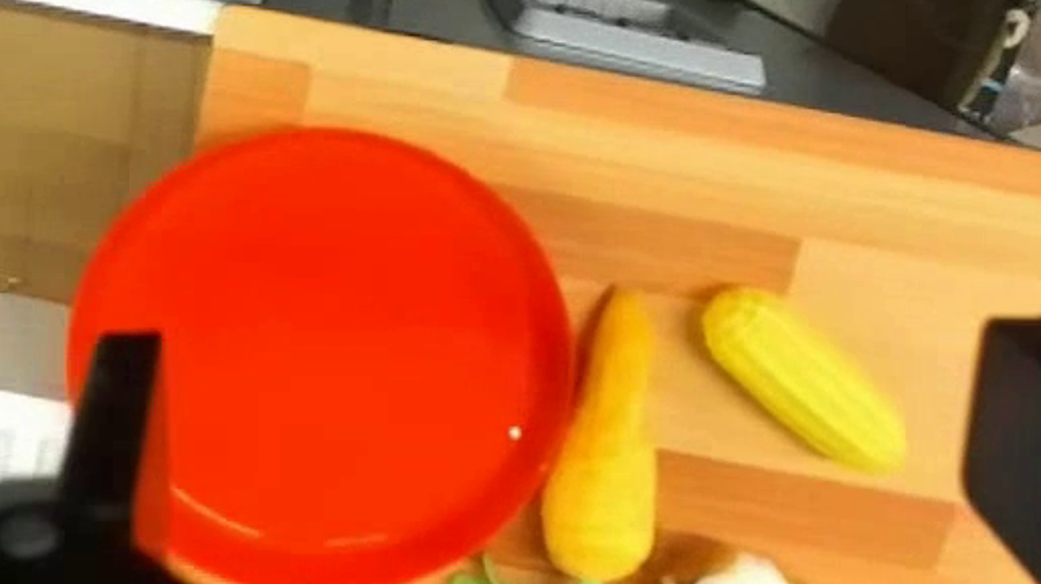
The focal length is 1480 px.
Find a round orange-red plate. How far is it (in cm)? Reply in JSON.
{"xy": [326, 356], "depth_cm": 56.3}
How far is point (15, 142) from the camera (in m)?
0.644
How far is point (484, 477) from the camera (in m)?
0.571
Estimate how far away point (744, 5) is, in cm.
106.6
